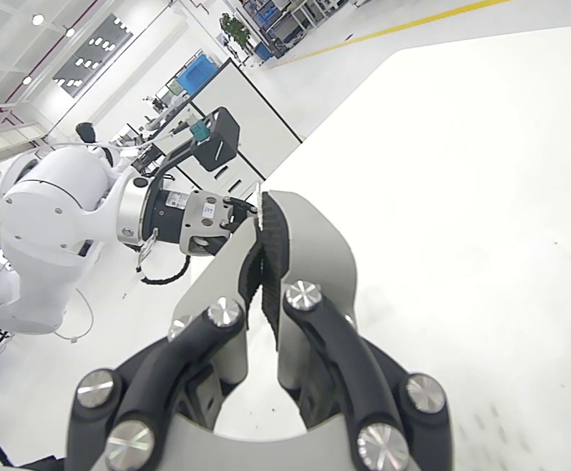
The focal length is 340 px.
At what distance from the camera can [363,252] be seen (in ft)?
1.249

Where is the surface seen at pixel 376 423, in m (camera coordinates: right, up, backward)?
(0.018, -0.037, -0.071)

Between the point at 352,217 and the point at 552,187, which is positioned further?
the point at 352,217

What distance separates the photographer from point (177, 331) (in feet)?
0.300

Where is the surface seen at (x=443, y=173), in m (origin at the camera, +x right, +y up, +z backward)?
(0.165, 0.065, -0.370)

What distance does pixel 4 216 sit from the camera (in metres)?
0.331

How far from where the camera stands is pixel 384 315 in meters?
0.312

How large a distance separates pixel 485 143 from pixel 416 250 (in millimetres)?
134

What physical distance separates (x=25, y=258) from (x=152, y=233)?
15.5 cm

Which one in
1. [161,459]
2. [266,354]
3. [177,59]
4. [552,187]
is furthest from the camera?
[177,59]

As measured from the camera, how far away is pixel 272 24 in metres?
5.879

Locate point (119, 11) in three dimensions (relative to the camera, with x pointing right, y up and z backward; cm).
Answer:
(-305.3, 421.1, -576.7)

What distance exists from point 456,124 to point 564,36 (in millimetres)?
138

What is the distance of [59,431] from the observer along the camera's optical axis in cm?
238.0

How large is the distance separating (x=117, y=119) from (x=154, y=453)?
7.163 meters

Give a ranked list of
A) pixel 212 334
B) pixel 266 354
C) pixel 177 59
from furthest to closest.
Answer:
pixel 177 59 > pixel 266 354 > pixel 212 334

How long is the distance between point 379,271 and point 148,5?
7.585m

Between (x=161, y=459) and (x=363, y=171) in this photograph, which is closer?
(x=161, y=459)

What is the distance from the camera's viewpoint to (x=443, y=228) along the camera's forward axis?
0.326 m

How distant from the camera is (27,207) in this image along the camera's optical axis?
32.8cm

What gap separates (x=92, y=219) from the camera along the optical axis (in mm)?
360

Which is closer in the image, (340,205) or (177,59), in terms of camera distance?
(340,205)

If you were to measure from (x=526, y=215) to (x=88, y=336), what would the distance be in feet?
13.069
